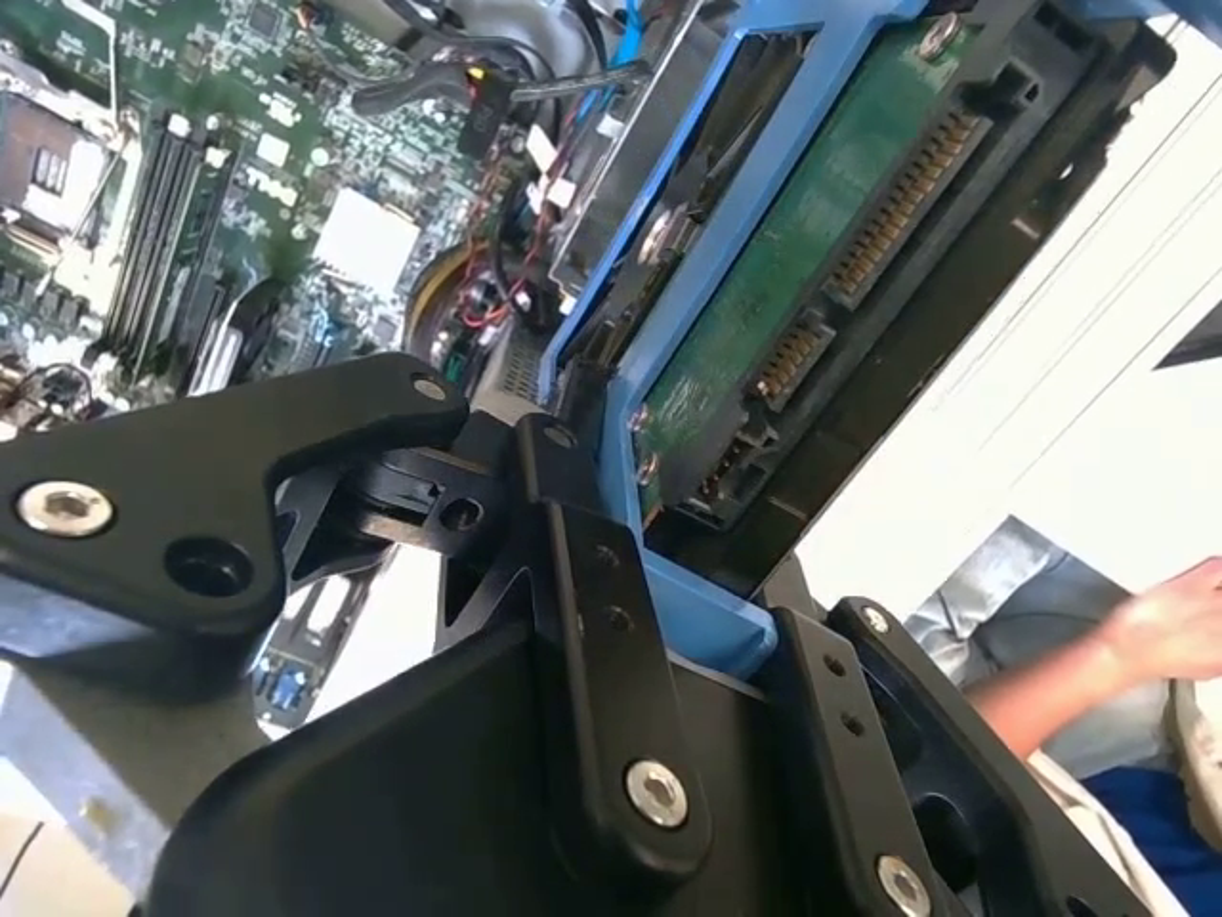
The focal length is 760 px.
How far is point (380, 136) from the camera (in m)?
0.389
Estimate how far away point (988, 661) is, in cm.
88.5
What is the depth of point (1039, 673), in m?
0.794
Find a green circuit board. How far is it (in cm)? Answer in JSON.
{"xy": [881, 113], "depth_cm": 10.2}
